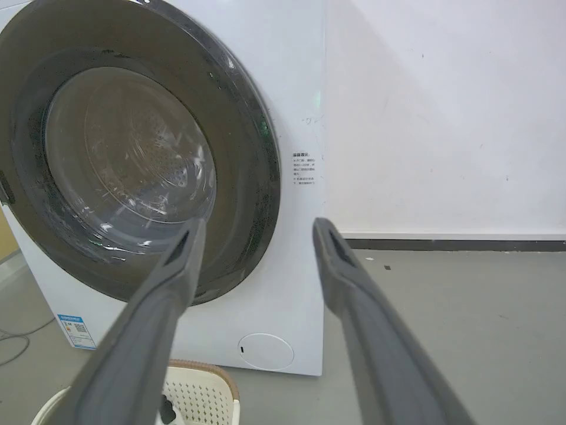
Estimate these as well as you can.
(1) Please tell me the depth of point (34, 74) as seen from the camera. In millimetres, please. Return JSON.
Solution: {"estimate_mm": 361}
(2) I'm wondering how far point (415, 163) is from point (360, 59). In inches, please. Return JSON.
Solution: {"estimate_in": 13.6}
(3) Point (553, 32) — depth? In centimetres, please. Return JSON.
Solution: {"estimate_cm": 74.0}
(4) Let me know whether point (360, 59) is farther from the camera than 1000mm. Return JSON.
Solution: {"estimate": false}
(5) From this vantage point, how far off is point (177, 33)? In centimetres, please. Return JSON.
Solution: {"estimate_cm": 31.3}
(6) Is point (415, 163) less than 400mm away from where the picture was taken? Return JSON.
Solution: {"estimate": false}
